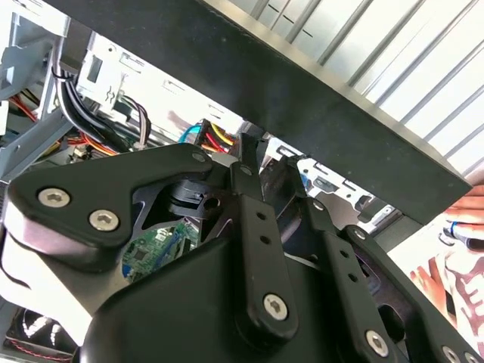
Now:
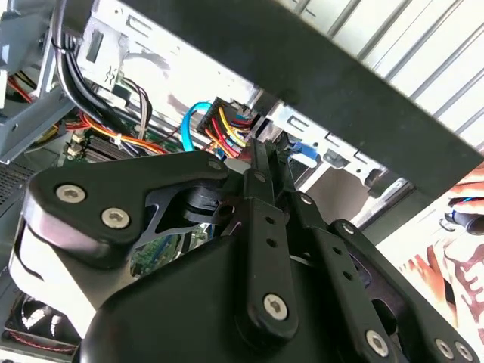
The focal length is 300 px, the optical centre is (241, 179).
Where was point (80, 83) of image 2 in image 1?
[79, 107]
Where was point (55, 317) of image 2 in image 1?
[55, 325]
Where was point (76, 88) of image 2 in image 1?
[76, 110]
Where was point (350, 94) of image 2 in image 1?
[336, 126]
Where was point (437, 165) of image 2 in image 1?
[424, 194]
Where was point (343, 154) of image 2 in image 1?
[332, 181]
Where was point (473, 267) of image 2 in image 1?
[473, 279]
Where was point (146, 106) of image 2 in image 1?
[145, 123]
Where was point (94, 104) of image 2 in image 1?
[93, 124]
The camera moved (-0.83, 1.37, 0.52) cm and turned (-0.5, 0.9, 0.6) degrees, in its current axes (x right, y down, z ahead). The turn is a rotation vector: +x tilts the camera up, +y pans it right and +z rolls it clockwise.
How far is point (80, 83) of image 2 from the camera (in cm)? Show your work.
Match in image 1: (79, 107)
Lens distortion: small
With the camera's turn undone = (79, 107) rotated by (0.5, -0.9, -0.6) degrees = (72, 105)
Disparity in y = 105 - 83 = 22 px
Pixels from centre = 105 - 179 = -74 px
Depth = (focal length * move down - pixels from centre * move ahead) / disparity = (300 * 1.37 - (-74) * 0.52) / 22 = (411 - (-38.48)) / 22 = 449.48 / 22 = 20.4 cm
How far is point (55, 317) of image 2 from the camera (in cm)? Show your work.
Match in image 1: (55, 325)
Lens distortion: small
With the camera's turn undone = (55, 325) rotated by (0.5, -0.9, -0.6) degrees = (51, 325)
Disparity in y = 325 - 317 = 8 px, too small to triangulate
Depth by eye ≈ 35.9 cm
